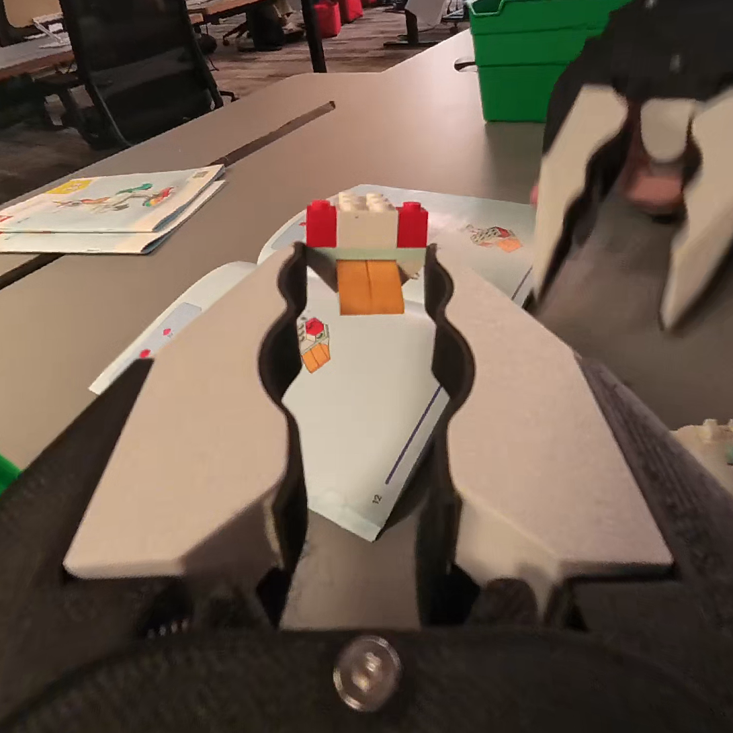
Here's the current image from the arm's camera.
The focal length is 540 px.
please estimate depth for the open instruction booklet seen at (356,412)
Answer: 8.7 inches
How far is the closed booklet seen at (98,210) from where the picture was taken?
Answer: 17.2 inches
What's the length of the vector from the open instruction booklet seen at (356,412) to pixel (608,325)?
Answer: 4.9 inches
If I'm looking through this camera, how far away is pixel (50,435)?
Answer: 10.0 inches
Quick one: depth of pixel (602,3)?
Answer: 14.3 inches
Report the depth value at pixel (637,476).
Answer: 3.0 inches
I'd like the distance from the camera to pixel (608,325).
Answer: 9.8 inches
